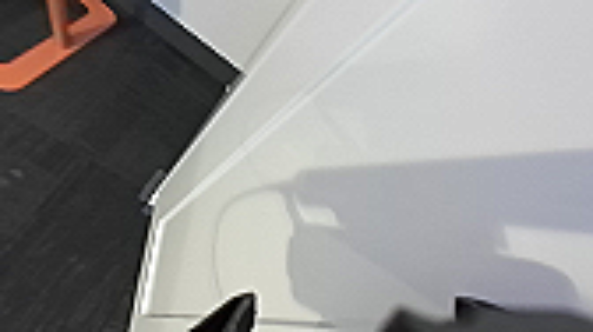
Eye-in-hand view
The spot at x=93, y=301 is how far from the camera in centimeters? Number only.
73.5

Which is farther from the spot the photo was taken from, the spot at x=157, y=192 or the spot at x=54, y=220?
spot at x=157, y=192

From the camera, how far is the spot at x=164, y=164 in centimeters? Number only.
94.4

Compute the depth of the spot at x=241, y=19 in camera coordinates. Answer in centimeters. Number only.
104.0

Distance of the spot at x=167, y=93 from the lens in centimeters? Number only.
103.0

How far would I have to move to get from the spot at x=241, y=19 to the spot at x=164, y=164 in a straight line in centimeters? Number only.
53.6

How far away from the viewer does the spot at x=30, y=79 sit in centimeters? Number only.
81.6

